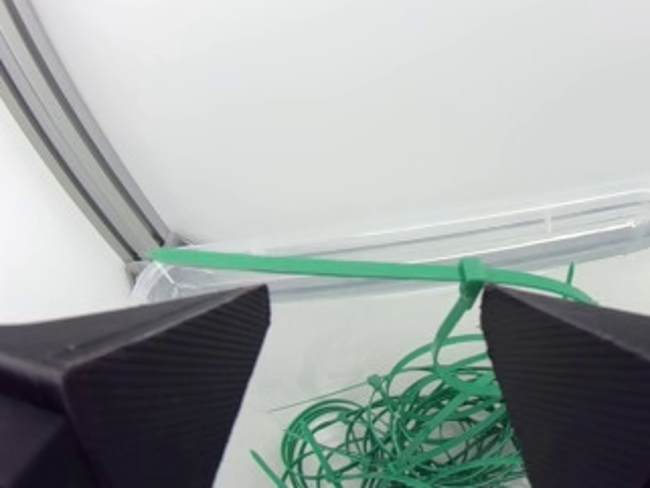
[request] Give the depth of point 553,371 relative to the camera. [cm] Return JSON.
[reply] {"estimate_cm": 7.2}
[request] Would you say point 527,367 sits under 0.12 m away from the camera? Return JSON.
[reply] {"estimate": true}
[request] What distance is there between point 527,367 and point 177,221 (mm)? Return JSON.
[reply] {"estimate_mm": 384}
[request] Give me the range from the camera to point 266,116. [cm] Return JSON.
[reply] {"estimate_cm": 32.2}
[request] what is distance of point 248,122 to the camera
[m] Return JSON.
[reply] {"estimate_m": 0.327}
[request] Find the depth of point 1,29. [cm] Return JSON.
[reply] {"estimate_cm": 23.3}
